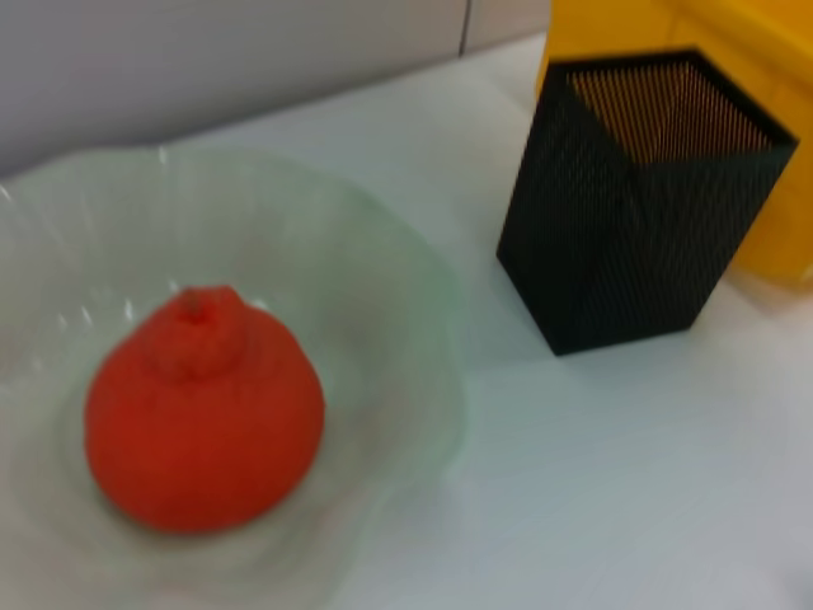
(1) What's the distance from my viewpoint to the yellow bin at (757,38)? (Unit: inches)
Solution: About 13.0 in.
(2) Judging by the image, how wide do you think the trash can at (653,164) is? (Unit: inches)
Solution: About 3.8 in.
